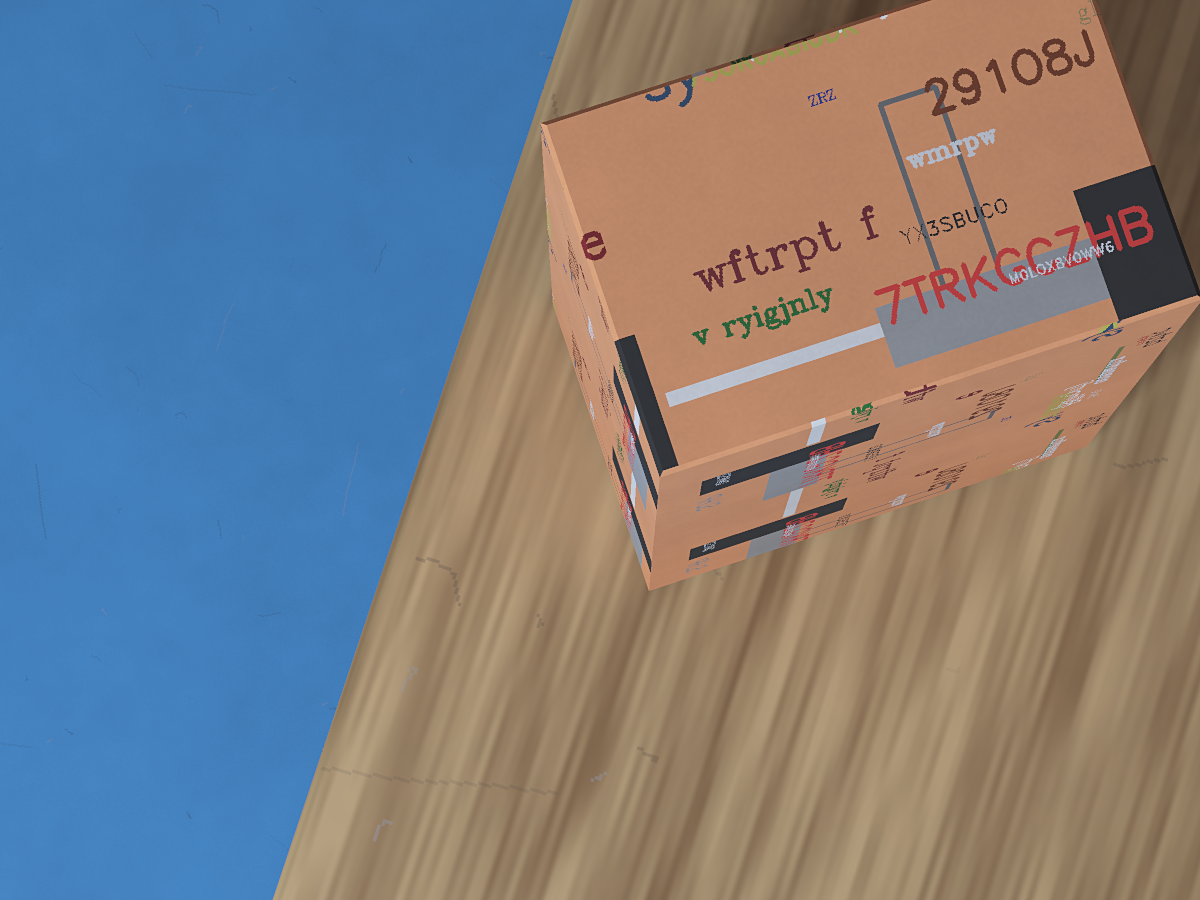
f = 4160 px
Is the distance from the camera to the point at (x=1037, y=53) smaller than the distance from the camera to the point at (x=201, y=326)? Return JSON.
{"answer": true}
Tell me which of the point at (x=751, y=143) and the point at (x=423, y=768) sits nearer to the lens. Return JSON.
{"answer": "point at (x=751, y=143)"}
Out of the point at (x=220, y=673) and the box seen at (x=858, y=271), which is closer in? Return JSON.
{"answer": "box seen at (x=858, y=271)"}
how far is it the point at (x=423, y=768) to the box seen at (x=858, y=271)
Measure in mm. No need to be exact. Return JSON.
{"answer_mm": 196}
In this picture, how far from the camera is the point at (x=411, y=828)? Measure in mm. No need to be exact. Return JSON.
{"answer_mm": 826}
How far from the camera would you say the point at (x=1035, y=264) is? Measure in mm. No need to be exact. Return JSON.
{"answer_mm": 673}
